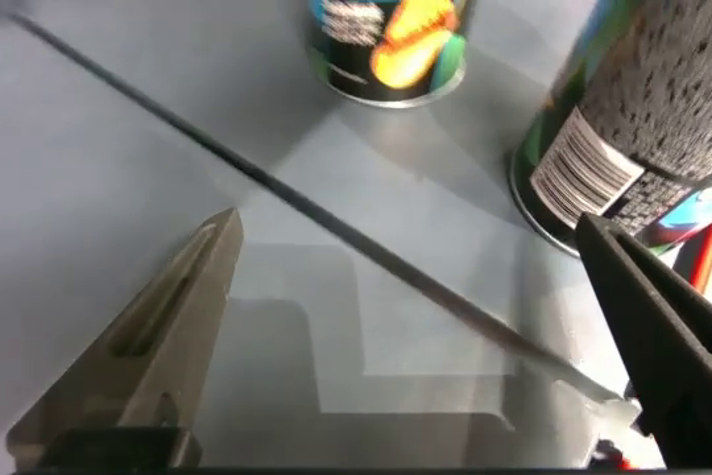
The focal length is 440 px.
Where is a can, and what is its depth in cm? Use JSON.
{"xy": [386, 52], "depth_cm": 16.0}
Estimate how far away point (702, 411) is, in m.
0.077
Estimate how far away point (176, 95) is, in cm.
17.8
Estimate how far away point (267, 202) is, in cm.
15.4
